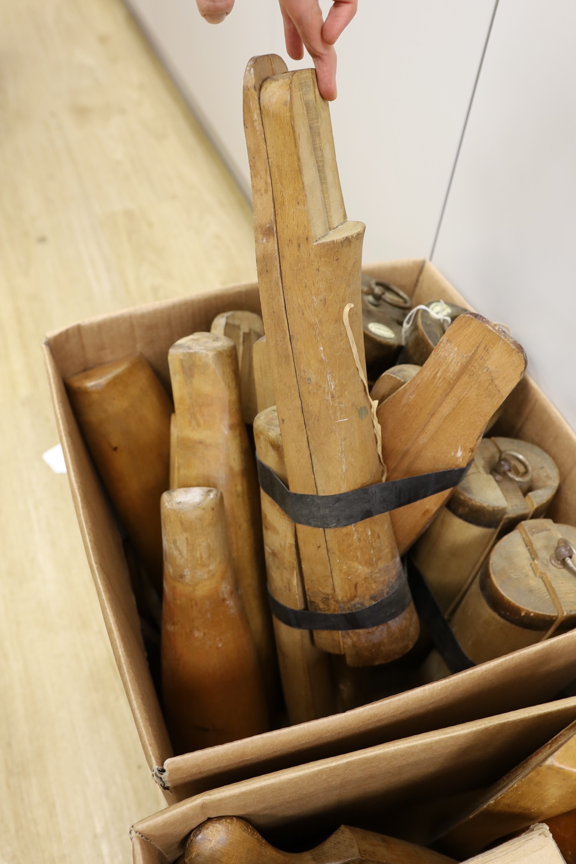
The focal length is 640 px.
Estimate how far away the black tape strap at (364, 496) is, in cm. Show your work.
Endpoints: (257, 468), (465, 473)
True size: about 17.8 cm
Apparent size = sqrt((465 - 257)^2 + (473 - 468)^2) = 208 px
Depth = focal length * true size / apparent size = 640 * 17.8 / 208 = 54.8 cm
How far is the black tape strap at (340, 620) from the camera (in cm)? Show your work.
Endpoints: (273, 616), (411, 597)
True size: about 12.8 cm
Apparent size = sqrt((411 - 273)^2 + (616 - 597)^2) = 139 px
Depth = focal length * true size / apparent size = 640 * 12.8 / 139 = 58.9 cm
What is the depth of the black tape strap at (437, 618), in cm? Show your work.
Endpoints: (406, 556), (472, 666)
True size: about 13.3 cm
Apparent size = sqrt((472 - 406)^2 + (666 - 556)^2) = 128 px
Depth = focal length * true size / apparent size = 640 * 13.3 / 128 = 66.5 cm
